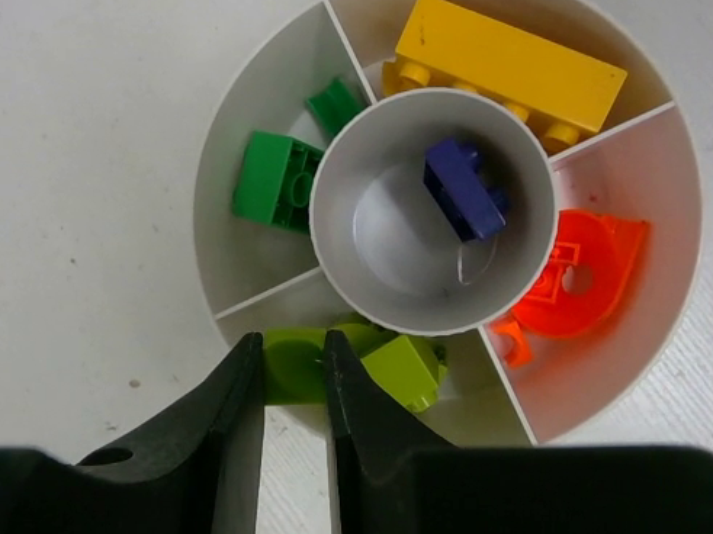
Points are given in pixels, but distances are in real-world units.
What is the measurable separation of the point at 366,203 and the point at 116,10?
0.539 ft

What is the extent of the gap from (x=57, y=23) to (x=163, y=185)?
10.2 cm

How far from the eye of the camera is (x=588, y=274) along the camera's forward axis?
0.702ft

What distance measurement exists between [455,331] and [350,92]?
120mm

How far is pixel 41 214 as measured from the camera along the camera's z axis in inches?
11.24

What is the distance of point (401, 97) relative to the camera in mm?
145

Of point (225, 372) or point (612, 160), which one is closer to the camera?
point (225, 372)

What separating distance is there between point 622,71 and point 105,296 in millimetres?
244

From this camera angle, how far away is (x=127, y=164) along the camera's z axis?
0.916 feet

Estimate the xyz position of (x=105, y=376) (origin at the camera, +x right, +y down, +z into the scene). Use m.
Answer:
(-0.128, 0.056, 0.284)

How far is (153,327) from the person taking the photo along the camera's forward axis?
11.03 inches

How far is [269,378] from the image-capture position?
13.6 cm

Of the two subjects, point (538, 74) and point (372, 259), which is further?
point (372, 259)

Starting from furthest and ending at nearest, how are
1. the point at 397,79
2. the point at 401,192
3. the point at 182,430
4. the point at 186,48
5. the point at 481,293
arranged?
the point at 186,48 > the point at 401,192 > the point at 397,79 > the point at 481,293 > the point at 182,430

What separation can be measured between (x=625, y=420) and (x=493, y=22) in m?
0.181

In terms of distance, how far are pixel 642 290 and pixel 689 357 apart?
0.292 feet

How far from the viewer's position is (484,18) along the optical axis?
0.553ft

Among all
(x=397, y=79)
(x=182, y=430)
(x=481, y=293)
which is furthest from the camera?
(x=397, y=79)

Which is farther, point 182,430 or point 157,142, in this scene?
point 157,142

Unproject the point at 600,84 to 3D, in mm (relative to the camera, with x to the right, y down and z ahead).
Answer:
(69, -51, 166)

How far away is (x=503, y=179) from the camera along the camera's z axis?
17.0cm

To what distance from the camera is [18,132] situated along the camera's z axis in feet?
0.937

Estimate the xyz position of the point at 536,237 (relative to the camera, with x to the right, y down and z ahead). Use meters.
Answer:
(0.046, -0.008, 0.149)
